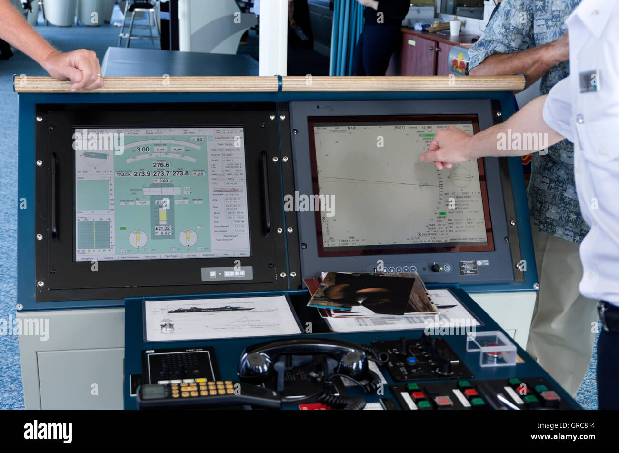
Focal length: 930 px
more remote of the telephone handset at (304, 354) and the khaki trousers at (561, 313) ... The khaki trousers.
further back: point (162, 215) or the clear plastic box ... Point (162, 215).
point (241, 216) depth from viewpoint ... 2.01 m.
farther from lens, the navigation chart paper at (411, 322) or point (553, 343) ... Point (553, 343).
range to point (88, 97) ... 1.98 m.
